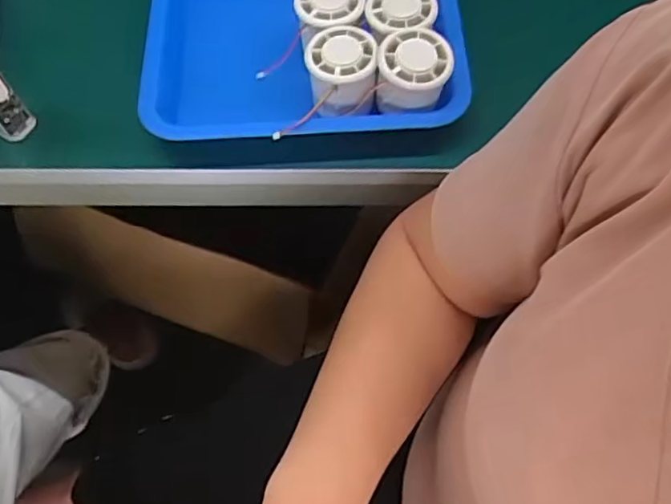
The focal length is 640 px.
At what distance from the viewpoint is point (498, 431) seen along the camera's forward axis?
0.31 metres

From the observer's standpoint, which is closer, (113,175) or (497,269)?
(497,269)

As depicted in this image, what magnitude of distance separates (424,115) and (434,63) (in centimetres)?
3.9

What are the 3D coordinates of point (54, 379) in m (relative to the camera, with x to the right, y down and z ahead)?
(-0.412, 0.186, 0.937)

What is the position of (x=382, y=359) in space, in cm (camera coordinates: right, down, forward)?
(3.1, 7.2, 42.5)

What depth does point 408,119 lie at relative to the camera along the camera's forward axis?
49.4cm

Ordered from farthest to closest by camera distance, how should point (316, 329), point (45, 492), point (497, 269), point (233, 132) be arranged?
point (45, 492), point (316, 329), point (233, 132), point (497, 269)

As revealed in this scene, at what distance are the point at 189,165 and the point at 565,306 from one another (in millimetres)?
330

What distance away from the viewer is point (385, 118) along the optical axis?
1.621 ft

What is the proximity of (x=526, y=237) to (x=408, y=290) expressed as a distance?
12.7cm

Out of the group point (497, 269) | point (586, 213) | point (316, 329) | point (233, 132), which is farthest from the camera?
point (316, 329)

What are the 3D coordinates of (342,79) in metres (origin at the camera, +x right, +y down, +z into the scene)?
(0.005, -0.130, 0.483)

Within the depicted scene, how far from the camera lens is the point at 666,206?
0.830 feet

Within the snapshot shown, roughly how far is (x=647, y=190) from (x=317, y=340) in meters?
0.65

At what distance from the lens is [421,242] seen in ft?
1.46

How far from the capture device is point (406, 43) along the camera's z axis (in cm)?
48.1

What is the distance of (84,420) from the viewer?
973 millimetres

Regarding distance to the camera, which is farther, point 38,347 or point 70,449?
point 70,449

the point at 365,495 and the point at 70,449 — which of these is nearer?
the point at 365,495

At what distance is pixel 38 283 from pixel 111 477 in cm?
31.8

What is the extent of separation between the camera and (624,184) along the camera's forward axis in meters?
0.27

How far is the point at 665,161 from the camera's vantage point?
0.828ft

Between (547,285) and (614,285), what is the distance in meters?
0.04
